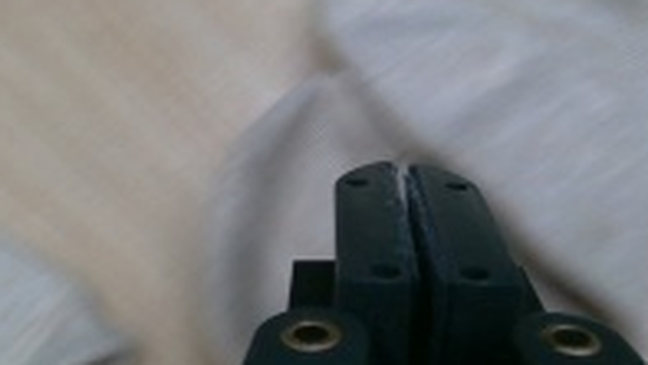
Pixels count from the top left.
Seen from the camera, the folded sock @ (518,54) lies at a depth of 15.3 cm.
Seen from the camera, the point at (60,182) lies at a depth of 14.3 cm.
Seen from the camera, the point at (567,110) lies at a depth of 14.3 cm.
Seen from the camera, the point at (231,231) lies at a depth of 12.8 cm.
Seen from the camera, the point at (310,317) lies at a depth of 7.2 cm.
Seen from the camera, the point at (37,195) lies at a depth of 14.2 cm.
